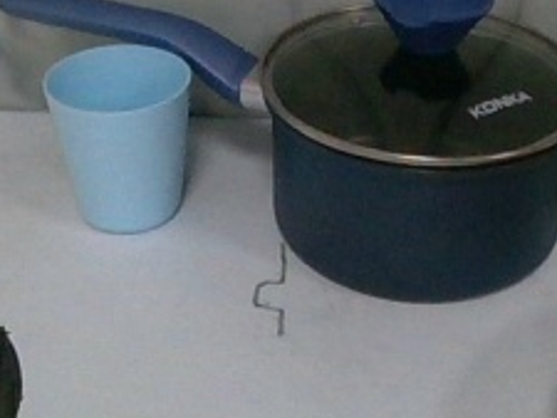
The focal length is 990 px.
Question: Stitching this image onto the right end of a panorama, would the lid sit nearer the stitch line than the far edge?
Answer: no

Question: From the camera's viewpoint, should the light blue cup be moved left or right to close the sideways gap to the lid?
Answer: right

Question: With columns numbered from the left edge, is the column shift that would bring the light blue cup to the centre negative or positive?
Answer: positive

